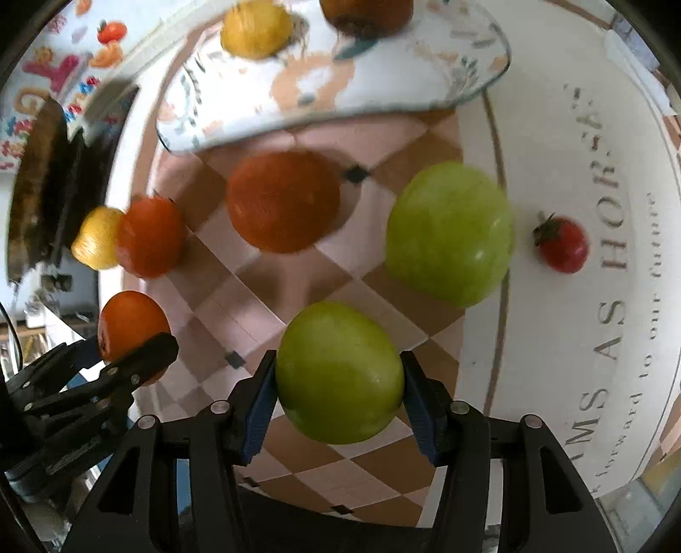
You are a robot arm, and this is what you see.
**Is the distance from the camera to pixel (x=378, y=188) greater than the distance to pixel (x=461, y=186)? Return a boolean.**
True

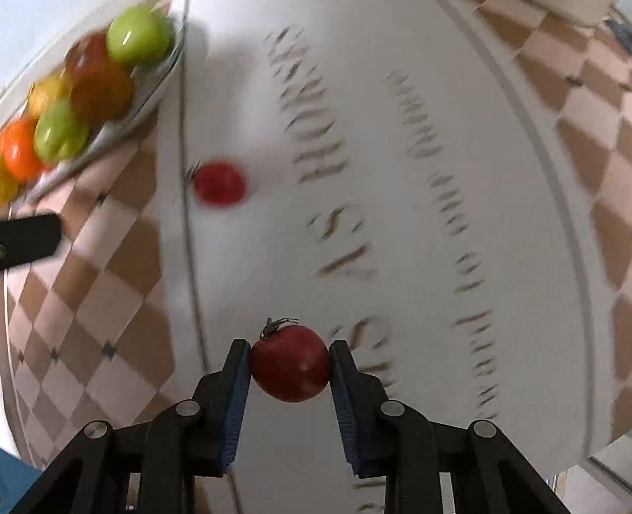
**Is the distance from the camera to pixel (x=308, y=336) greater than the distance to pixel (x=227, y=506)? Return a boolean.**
False

